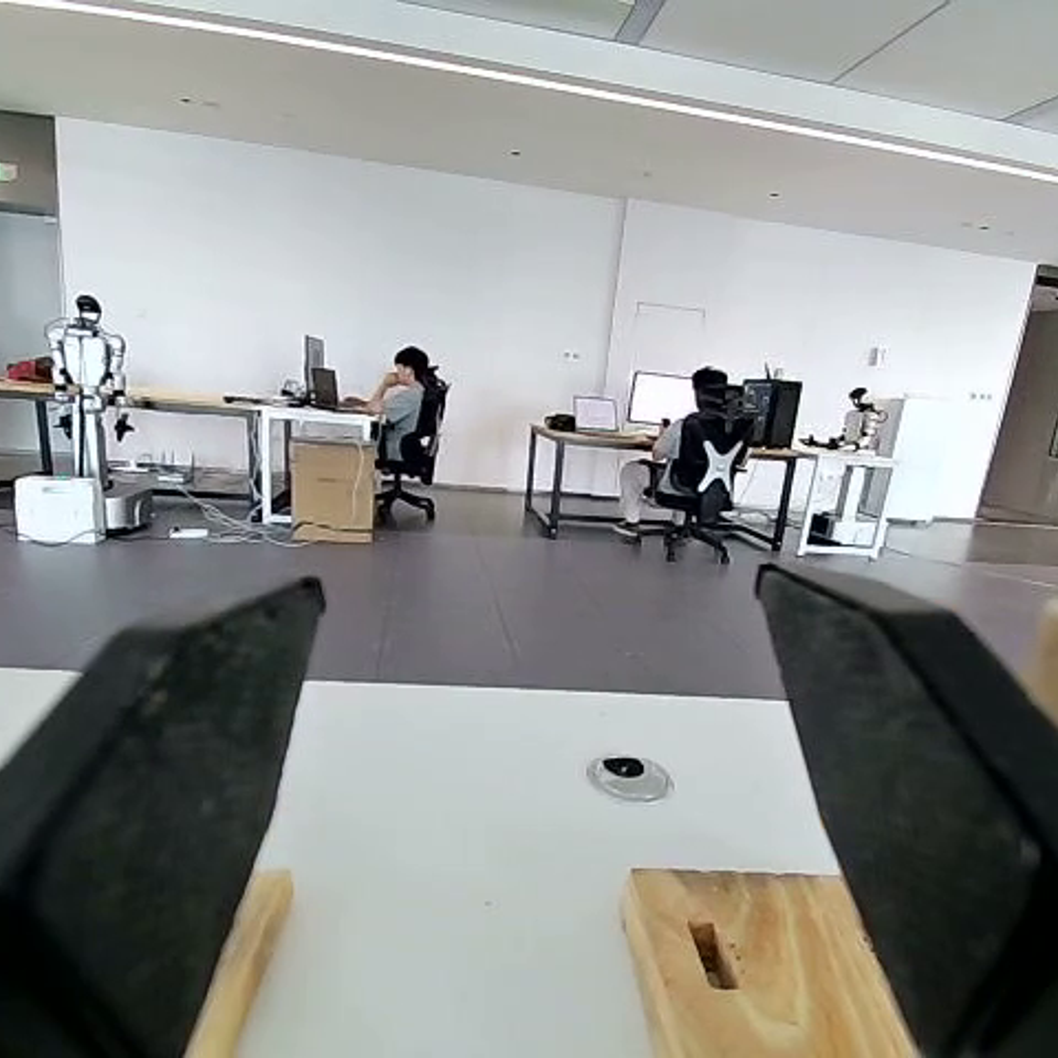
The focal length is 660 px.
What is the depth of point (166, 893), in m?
0.06
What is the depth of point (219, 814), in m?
0.07
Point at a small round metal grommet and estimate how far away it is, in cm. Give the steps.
Location: (635, 781)
Opposite edges: (589, 779), (671, 779)
Apparent size = 671 - 589 = 82 px
Physical size ≈ 5.9 cm
Distance = focal length * physical size / apparent size = 660 * 5.9 / 82 = 47.5 cm
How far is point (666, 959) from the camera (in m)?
0.29
